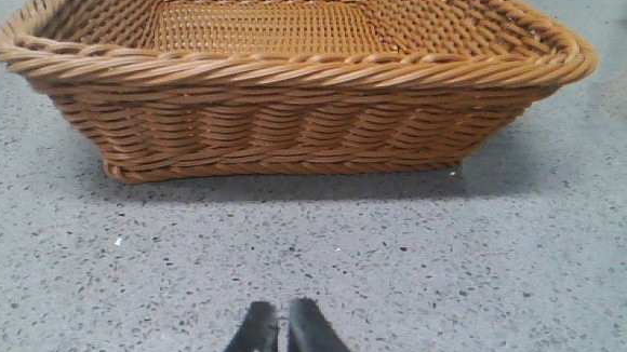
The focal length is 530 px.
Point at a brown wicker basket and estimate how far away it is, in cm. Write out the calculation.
Position in the image: (292, 77)
Opposite edges: (26, 78), (579, 78)
Span in pixels = 579 - 26 = 553 px
Real span ≈ 20.4 cm
Depth = focal length · real span / span in pixels = 530 · 20.4 / 553 = 19.6 cm
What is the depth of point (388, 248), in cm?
21.2
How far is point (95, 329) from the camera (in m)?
0.172
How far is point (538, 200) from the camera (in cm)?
24.6
